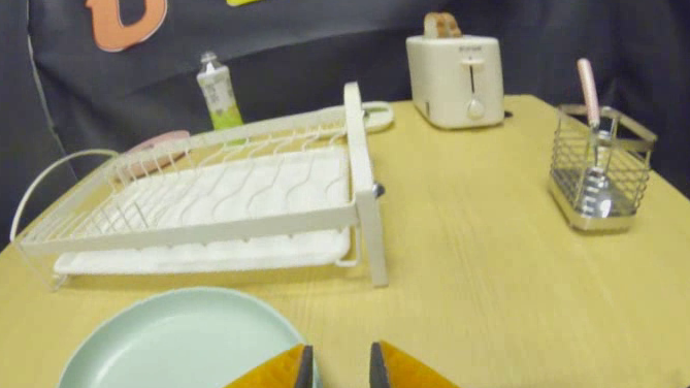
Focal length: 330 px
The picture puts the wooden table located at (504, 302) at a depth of 0.207 m.
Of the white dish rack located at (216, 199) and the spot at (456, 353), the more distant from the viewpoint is the white dish rack located at (216, 199).
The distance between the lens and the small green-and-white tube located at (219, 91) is 0.560 m.
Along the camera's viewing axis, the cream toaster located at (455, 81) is 0.459 m out.
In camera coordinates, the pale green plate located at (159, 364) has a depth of 0.182 m.
